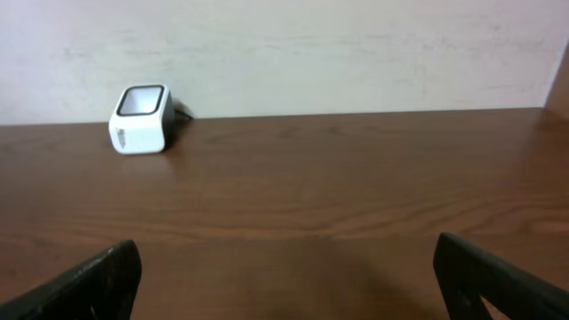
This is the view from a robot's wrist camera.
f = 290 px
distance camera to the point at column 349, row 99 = 59.3 cm
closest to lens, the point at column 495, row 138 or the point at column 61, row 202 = the point at column 61, row 202
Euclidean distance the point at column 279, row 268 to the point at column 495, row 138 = 44.3 cm
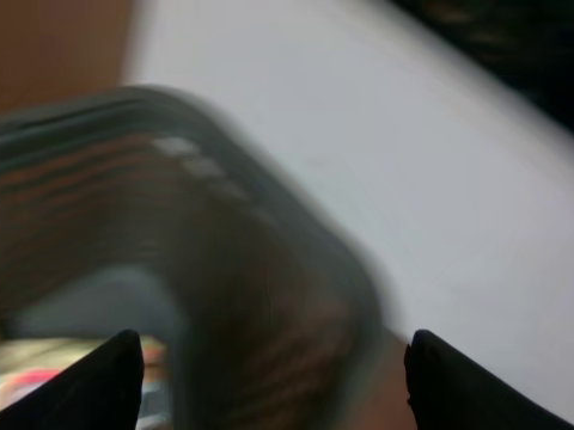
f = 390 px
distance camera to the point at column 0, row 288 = 36.6 cm
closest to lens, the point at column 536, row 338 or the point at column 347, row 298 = the point at column 347, row 298
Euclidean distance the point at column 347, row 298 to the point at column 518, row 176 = 29.0 cm
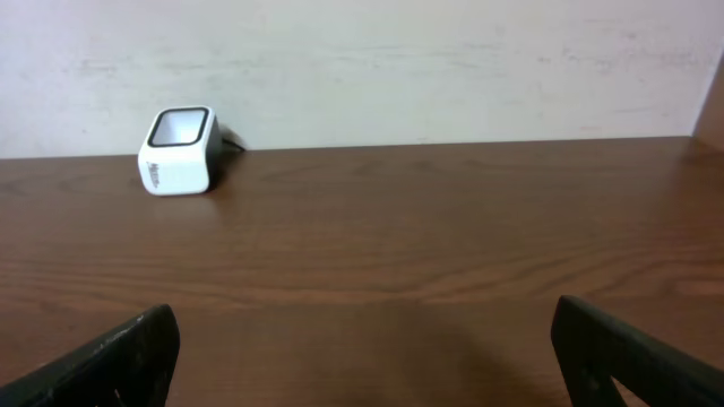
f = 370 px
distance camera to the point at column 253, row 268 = 36.1 cm
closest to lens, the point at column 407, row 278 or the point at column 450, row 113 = the point at column 407, row 278
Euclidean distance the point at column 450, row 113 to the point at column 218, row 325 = 45.3 cm
